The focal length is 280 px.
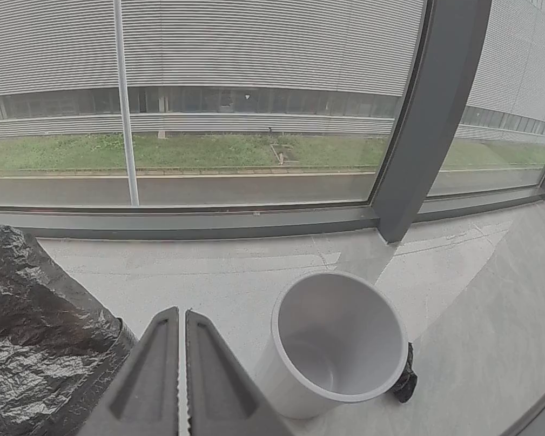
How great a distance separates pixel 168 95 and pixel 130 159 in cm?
20.9

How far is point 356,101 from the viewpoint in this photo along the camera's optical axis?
778mm

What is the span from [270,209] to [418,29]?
698mm

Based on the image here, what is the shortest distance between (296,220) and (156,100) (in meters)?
0.55

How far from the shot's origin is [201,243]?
2.686ft

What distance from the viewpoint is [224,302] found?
70.0 centimetres

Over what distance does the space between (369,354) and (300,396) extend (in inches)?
6.95

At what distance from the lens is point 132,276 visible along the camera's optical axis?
675mm

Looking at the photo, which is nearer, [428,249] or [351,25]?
[351,25]

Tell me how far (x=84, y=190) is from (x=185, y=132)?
14.09 inches

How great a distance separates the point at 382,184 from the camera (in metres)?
0.98

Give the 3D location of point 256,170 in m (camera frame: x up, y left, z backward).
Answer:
(0.137, 0.043, -0.831)

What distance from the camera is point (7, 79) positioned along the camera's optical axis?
0.42 metres

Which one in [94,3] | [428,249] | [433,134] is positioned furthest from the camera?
[428,249]

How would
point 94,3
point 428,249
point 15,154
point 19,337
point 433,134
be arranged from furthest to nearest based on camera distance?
1. point 428,249
2. point 433,134
3. point 15,154
4. point 94,3
5. point 19,337

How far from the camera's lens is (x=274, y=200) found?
3.047 feet

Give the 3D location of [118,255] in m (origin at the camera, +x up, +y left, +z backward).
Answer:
(-0.118, 0.421, -0.709)

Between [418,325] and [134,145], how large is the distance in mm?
908

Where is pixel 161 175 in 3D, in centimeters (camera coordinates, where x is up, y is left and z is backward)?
(11.5, 30.9, -74.2)

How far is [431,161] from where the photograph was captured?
78.4 centimetres

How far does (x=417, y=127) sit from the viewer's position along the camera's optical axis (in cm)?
80.6

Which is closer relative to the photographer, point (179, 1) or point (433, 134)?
point (179, 1)

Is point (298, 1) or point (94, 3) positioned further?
point (298, 1)
